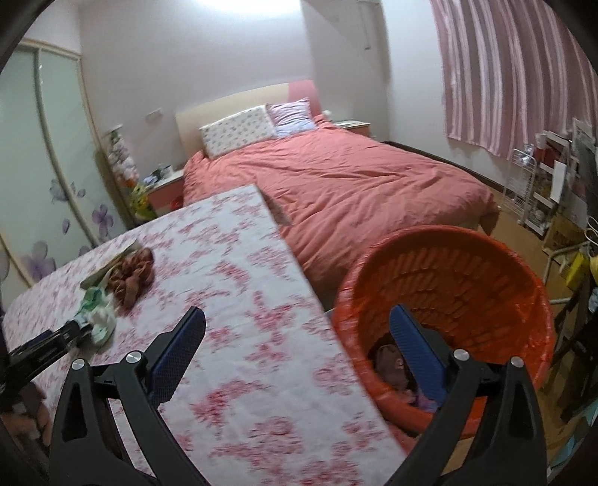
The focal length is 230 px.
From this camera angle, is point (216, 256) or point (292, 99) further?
point (292, 99)

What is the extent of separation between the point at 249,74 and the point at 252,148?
0.867 m

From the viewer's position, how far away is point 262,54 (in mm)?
1709

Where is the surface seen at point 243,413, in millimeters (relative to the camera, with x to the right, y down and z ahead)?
(-44, 132, 139)

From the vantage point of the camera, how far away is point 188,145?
6.082ft

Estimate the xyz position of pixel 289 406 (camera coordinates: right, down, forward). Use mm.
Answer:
(-8, 122, 141)

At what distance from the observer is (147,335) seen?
0.681 feet

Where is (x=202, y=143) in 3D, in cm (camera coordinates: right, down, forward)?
(-91.3, -93.8, 188.3)

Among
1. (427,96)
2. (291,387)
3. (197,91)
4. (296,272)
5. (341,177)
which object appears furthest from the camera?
(427,96)

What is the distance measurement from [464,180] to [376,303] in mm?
966

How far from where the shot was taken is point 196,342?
9.4cm

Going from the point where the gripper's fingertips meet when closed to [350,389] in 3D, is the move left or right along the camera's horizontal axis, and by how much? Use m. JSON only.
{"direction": "right", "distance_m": 0.036}

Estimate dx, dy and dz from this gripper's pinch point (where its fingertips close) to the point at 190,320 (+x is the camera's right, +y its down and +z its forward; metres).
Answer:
(-0.050, -0.002, -0.037)

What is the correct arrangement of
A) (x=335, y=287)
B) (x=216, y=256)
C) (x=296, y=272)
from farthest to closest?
(x=335, y=287) > (x=216, y=256) > (x=296, y=272)

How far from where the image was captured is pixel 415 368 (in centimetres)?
7.6

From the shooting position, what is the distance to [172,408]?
0.460 ft

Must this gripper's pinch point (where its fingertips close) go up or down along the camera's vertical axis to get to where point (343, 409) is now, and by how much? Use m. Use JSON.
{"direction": "down", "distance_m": 0.083}

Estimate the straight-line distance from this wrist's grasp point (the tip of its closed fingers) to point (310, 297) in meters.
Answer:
0.098

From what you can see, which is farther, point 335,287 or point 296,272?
point 335,287

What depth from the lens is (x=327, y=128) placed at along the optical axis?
6.416ft

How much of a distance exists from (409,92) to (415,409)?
3023mm

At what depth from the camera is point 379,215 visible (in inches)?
29.25

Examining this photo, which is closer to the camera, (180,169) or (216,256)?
(216,256)

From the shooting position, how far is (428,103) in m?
1.962

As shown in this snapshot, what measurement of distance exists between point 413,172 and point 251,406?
1139 millimetres

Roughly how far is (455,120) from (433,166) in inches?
55.84

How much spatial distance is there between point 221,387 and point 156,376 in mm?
128
